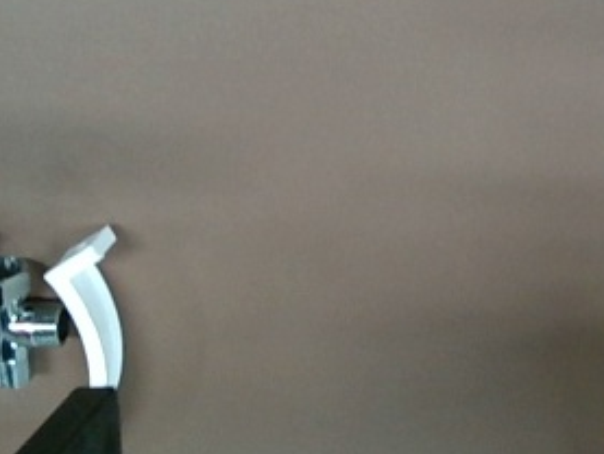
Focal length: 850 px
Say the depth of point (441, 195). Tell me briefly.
Relative to the camera, point (441, 195) sits at a depth of 37.7cm.
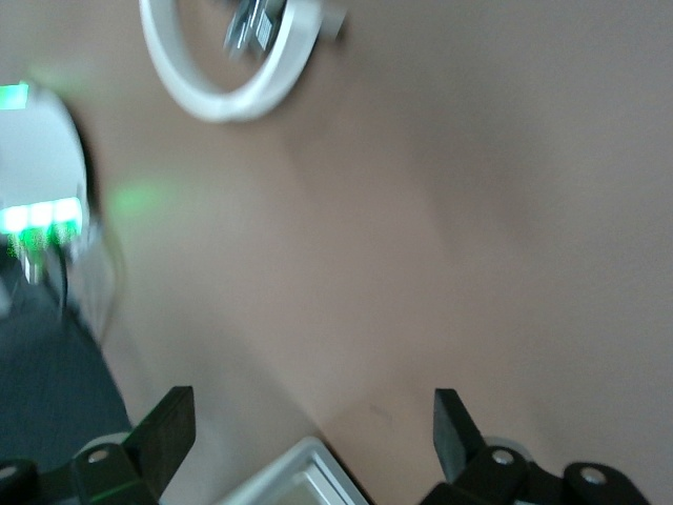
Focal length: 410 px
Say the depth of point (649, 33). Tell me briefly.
Relative to the camera, point (649, 33) sits at a depth of 16.3cm.
